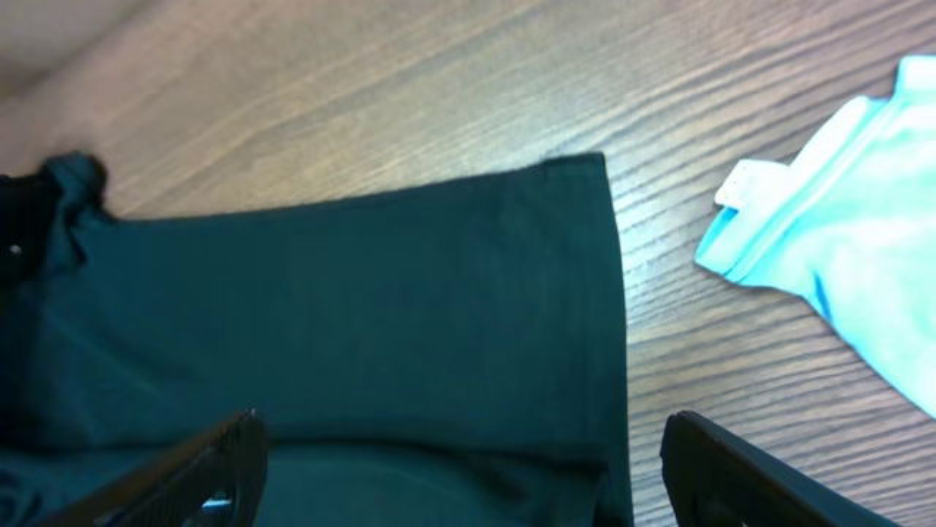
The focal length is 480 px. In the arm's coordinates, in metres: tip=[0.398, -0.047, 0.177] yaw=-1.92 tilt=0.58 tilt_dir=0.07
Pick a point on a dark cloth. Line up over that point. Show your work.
Dark cloth: at (398, 316)
Where the gripper would land: (549, 354)
Offset right in the image ≈ -0.095 m
Offset up in the image ≈ 0.020 m
Image right, in the arm's axes = (cos(yaw), sin(yaw)) = (cos(-1.92), sin(-1.92)) = (-0.342, -0.940)
Image up, in the arm's axes = (-sin(yaw), cos(yaw)) = (0.940, -0.342)
Move = offset right × image right + offset up × image up = -0.095 × (-0.342, -0.940) + 0.020 × (0.940, -0.342) = (0.051, 0.082) m
Target = tip + move = (0.398, -0.047) + (0.051, 0.082) = (0.449, 0.035) m
Length of the move = √(0.051² + 0.082²) = 0.097 m
Lined up before the move (within 0.02 m)? 0.097 ≥ 0.02, so no
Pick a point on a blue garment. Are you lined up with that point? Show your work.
Blue garment: at (821, 233)
Where the gripper would land: (549, 354)
Offset right in the image ≈ 0.123 m
Offset up in the image ≈ 0.060 m
Image right, in the arm's axes = (cos(yaw), sin(yaw)) = (cos(-1.92), sin(-1.92)) = (-0.342, -0.940)
Image up, in the arm's axes = (-sin(yaw), cos(yaw)) = (0.940, -0.342)
Move = offset right × image right + offset up × image up = 0.123 × (-0.342, -0.940) + 0.060 × (0.940, -0.342) = (0.014, -0.136) m
Target = tip + move = (0.398, -0.047) + (0.014, -0.136) = (0.412, -0.183) m
Length of the move = √(0.014² + (-0.136)²) = 0.137 m
Lined up (within 0.02 m)? 0.137 ≥ 0.02, so no
